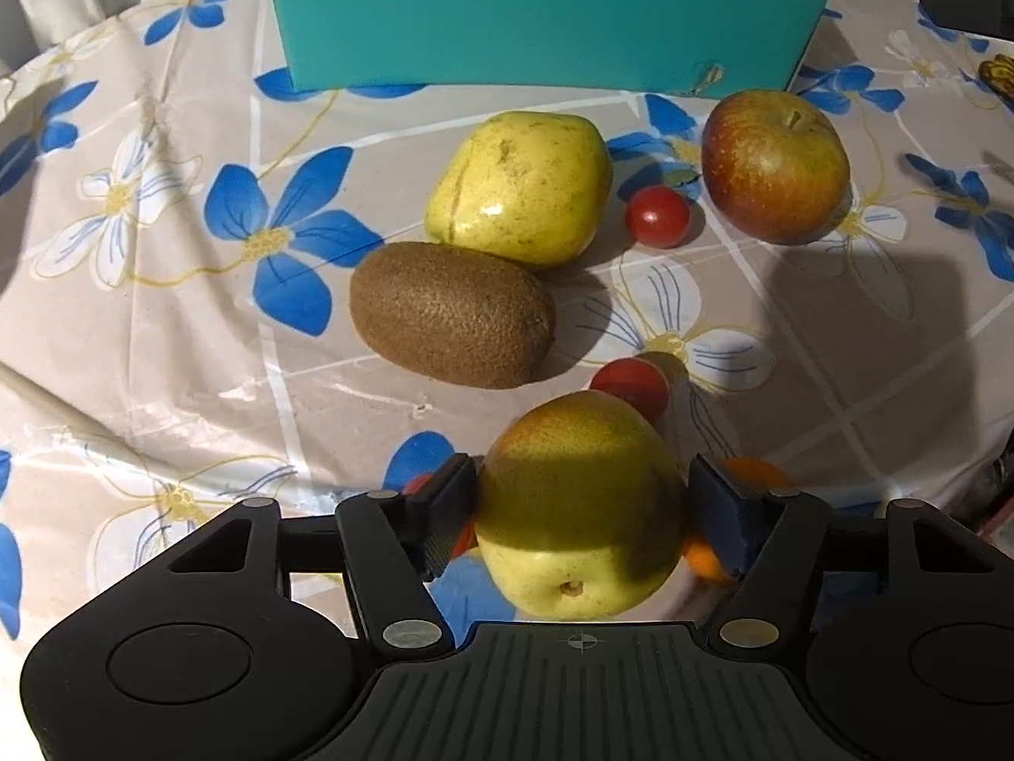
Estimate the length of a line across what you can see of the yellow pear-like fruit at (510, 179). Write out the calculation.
Actual span ~ 5.9 cm
Edge pixels: (448, 162), (605, 206)
Span in the image = sqrt((605 - 448)**2 + (206 - 162)**2) = 163 px
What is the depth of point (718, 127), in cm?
22.4
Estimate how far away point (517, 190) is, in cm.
18.6
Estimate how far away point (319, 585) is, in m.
0.158
